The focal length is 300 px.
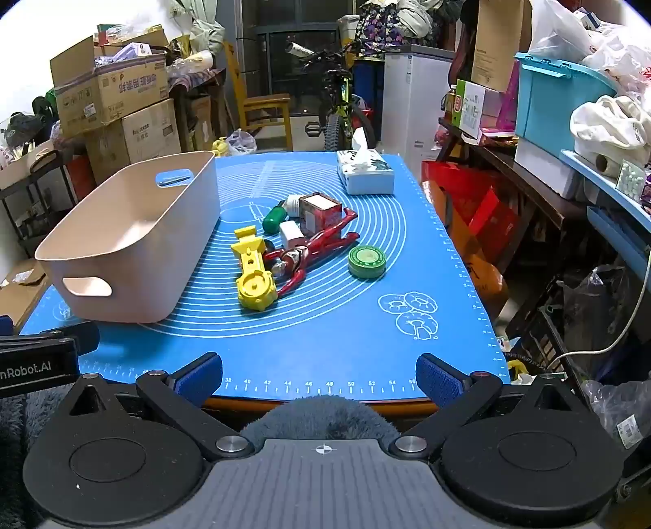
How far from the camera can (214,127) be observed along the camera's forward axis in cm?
175.9

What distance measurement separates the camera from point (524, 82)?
0.58 m

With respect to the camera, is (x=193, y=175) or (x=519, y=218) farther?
(x=519, y=218)

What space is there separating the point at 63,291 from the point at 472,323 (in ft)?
1.67

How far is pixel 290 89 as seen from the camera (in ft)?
9.16

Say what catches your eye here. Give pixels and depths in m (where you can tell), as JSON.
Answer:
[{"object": "blue baking mat", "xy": [326, 326], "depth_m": 0.335}, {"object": "blue plastic bin", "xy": [558, 98]}, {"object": "parked bicycle", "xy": [340, 106], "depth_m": 1.238}]

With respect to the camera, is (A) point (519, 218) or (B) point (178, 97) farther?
(B) point (178, 97)

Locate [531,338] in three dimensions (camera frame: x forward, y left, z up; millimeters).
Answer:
(606, -506, -124)

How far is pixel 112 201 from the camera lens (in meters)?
0.43

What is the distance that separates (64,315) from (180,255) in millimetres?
236

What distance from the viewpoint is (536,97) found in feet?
1.85

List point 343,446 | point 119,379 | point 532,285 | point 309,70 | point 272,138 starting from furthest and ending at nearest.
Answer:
point 272,138, point 309,70, point 532,285, point 119,379, point 343,446

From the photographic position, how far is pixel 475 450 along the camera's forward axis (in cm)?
5.0

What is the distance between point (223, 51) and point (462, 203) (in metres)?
1.81

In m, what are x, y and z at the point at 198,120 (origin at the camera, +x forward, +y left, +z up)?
(1.505, 0.735, 0.985)

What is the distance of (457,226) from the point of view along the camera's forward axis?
83.2 centimetres

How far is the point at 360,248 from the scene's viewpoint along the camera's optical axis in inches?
16.03

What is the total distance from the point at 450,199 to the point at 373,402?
29.72 inches
